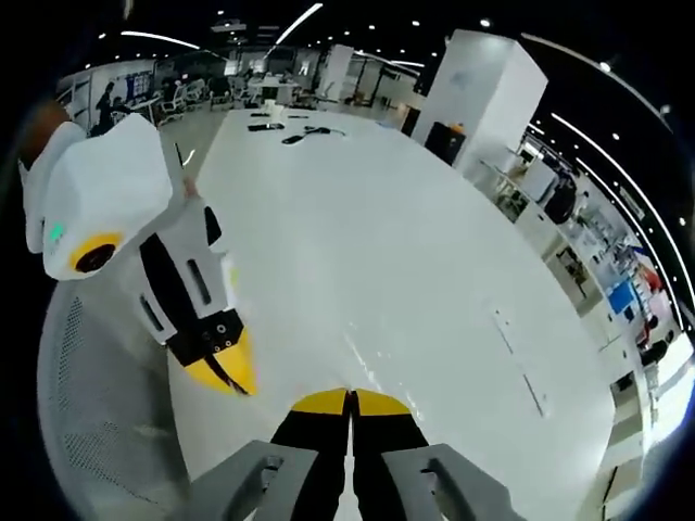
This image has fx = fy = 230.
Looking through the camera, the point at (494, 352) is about 37.1 centimeters away.
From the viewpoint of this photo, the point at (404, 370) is 30.8 centimeters away.
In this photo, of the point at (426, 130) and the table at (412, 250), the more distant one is the point at (426, 130).
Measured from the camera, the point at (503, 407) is 29.6 centimeters away.
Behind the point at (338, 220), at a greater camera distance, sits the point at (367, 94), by 435.1 centimeters.
